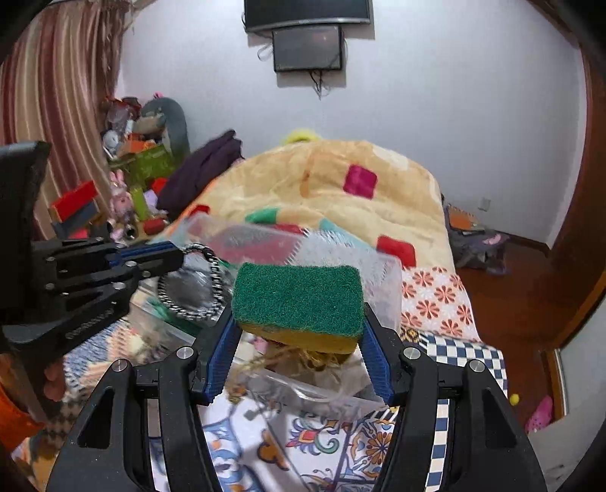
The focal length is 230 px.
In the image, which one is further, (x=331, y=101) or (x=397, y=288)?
(x=331, y=101)

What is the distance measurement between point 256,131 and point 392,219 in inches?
48.78

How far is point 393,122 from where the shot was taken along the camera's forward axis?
1145 mm

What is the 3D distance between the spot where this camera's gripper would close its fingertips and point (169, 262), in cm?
10.0

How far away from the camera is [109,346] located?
0.201 metres

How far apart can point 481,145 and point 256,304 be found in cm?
163.3

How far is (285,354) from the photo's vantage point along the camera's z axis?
14.5cm

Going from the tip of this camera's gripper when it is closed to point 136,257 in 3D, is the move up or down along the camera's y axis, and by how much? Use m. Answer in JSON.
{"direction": "up", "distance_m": 0.032}

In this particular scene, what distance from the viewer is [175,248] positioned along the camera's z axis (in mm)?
159

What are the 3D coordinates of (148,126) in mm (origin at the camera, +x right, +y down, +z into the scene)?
(-1103, -930, 1310)

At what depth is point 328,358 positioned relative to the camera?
0.453ft

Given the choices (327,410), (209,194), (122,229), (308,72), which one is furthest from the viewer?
(308,72)

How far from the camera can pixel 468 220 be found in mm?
1088

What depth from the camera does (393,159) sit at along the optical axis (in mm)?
621

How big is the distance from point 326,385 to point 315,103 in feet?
4.763

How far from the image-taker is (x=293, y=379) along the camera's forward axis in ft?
0.437

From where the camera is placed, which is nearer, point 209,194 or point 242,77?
point 209,194

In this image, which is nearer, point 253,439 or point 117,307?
point 117,307

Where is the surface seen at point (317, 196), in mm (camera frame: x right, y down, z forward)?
(56, -138, 588)

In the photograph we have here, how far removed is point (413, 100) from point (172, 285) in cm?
145.6

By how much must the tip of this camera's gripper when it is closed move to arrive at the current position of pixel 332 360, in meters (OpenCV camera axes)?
(0.023, 0.034, 0.010)

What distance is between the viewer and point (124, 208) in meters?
0.895

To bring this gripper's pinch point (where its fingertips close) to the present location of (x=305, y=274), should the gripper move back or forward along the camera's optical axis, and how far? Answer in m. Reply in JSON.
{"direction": "back", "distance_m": 0.019}

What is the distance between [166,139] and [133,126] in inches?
13.91

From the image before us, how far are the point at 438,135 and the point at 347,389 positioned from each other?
1486mm

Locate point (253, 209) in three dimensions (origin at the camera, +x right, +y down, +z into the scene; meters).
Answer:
(-0.110, -0.109, 0.601)

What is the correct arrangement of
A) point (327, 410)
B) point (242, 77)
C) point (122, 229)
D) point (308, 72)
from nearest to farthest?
point (327, 410) → point (122, 229) → point (308, 72) → point (242, 77)
